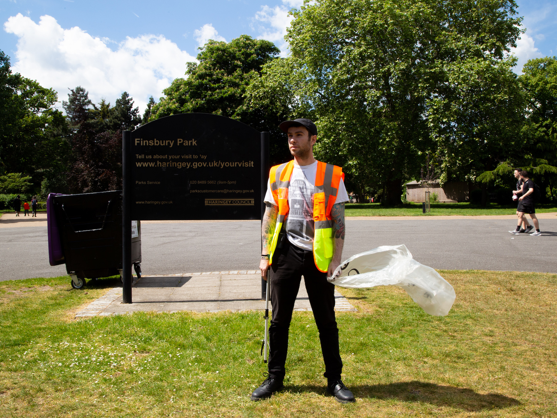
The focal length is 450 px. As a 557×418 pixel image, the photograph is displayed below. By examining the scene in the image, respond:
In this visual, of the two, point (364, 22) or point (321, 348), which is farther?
point (364, 22)

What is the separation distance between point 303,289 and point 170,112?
34017mm

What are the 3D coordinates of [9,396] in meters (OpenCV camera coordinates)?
(-1.94, 1.35, 3.19)

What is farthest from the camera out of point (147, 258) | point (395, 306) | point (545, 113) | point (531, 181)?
point (545, 113)

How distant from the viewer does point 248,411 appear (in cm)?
298

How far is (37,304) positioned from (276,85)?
2959 centimetres

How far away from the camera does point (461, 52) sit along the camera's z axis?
32.8m

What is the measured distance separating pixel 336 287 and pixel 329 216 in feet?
12.4

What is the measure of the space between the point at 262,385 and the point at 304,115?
33.0 m

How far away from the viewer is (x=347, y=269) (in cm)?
316

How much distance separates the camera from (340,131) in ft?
106

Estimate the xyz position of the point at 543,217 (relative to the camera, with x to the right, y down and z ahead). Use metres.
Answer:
(13.00, 0.40, 21.95)

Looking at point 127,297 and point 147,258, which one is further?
point 147,258

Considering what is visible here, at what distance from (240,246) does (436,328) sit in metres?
7.53

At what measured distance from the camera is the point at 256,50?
39.4 m

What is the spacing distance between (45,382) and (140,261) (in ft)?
13.3

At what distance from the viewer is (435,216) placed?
24082 millimetres

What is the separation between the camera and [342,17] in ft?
106

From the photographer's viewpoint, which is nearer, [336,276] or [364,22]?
[336,276]

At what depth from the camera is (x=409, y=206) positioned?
36.2 m

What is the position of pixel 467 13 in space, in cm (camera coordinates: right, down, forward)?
(1487, -1531, 3511)

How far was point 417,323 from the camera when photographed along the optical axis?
494cm

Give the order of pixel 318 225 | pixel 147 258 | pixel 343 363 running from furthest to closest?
pixel 147 258, pixel 343 363, pixel 318 225
